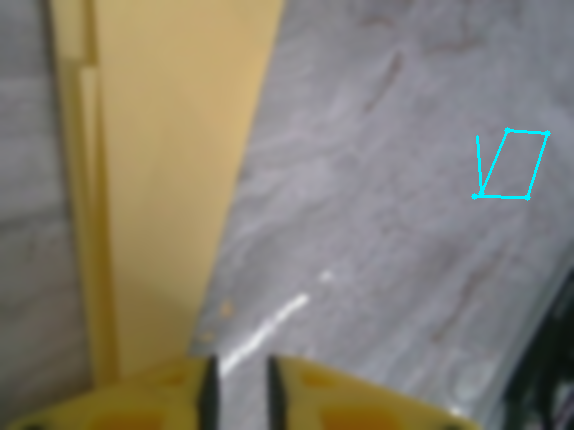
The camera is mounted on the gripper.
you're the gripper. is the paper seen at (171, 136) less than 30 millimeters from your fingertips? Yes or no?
No
